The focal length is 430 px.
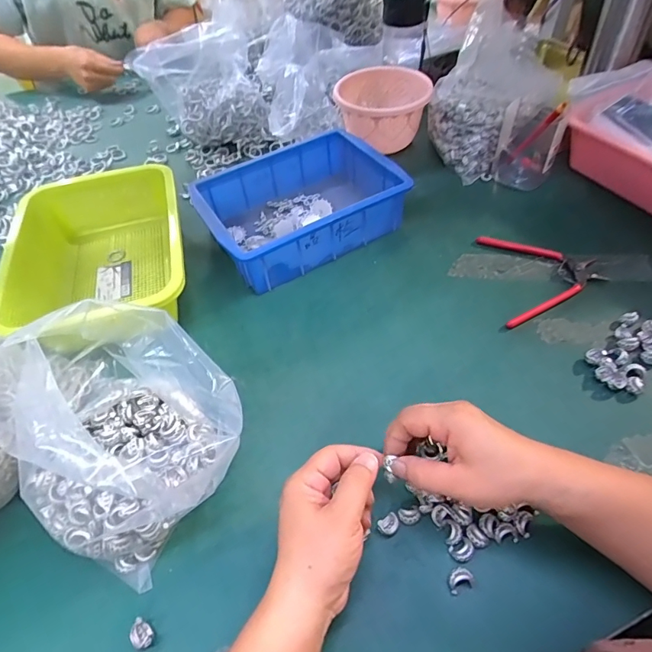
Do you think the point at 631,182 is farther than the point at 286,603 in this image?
Yes

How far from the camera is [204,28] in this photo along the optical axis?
25.62 inches

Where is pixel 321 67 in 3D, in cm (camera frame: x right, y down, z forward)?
(-0.9, -47.3, 78.9)

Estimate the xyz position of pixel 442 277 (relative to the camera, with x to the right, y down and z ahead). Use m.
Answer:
(0.141, -0.059, 0.520)

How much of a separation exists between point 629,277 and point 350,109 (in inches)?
16.88

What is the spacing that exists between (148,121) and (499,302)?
0.696 m

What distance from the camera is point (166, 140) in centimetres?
74.5

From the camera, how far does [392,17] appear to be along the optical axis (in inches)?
26.03

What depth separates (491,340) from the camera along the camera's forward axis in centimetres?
46.2

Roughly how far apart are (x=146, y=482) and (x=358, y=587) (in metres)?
0.183

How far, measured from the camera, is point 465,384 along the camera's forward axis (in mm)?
440

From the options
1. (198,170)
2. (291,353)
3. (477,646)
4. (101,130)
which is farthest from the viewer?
(101,130)

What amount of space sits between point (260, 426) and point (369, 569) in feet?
0.523

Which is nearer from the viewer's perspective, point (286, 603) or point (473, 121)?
point (286, 603)

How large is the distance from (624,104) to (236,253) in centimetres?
50.6

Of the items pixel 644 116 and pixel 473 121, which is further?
pixel 473 121

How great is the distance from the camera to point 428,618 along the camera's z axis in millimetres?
317

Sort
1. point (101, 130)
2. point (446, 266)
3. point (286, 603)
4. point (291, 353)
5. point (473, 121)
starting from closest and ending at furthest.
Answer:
point (286, 603) < point (291, 353) < point (446, 266) < point (473, 121) < point (101, 130)

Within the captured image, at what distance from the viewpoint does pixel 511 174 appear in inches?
24.17

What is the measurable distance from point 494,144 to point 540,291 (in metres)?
0.233

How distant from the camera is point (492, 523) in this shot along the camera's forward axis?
0.340 m

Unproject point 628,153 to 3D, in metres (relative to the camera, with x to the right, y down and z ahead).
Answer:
(0.373, -0.212, 0.531)

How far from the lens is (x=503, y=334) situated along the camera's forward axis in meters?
0.462
